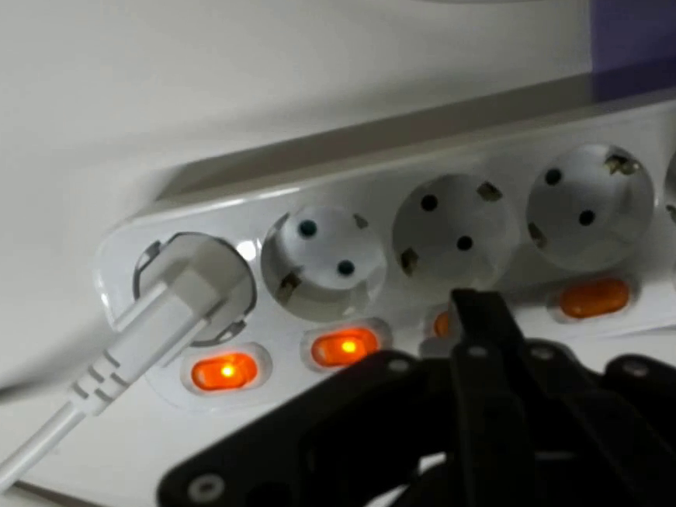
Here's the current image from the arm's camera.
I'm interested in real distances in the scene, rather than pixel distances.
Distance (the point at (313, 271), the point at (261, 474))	112 millimetres.
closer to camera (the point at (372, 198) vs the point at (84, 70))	The point at (372, 198).
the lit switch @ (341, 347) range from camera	190 millimetres.
